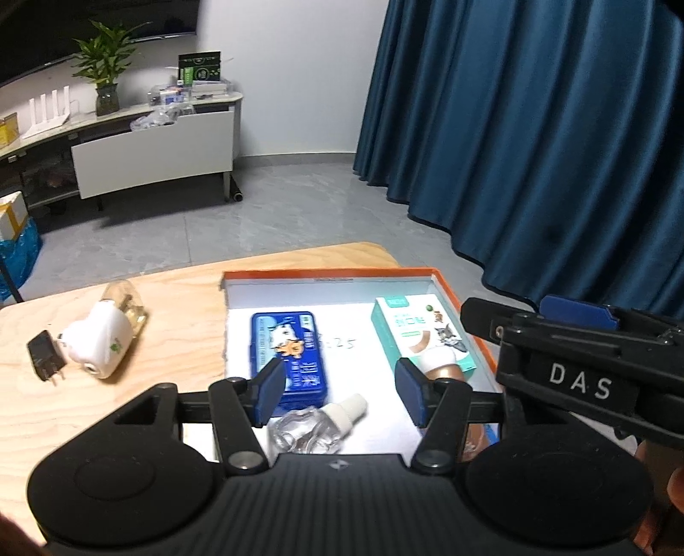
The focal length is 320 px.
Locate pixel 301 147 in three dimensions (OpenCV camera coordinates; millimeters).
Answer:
(-228, -810, 1653)

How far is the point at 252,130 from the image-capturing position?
147.0 cm

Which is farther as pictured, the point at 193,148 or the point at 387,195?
the point at 387,195

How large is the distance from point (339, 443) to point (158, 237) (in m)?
1.110

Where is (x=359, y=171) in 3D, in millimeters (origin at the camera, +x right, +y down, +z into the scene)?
(94, -669, 1680)

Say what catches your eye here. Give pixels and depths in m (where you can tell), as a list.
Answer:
- black plug adapter (45, 359)
- orange-rimmed white box (334, 274): 0.325 m
- teal carton (421, 334): 0.294 m
- clear bottle (316, 428)
- blue tin (291, 351): 0.255 m
- copper bottle (443, 370)

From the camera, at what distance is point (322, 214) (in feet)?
4.352

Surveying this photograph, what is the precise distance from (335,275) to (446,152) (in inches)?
43.92

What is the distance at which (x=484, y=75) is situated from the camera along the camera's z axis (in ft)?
3.010

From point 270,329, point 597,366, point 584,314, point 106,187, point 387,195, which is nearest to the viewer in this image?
point 597,366

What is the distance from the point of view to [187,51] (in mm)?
1020

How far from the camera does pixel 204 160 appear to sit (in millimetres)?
1026

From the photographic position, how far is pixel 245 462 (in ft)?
0.192

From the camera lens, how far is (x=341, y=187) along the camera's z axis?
157.7 cm

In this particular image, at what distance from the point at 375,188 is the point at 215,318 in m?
1.476

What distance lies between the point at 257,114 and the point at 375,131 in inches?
24.27

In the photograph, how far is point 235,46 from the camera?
1.102m

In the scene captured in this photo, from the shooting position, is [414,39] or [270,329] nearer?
[270,329]
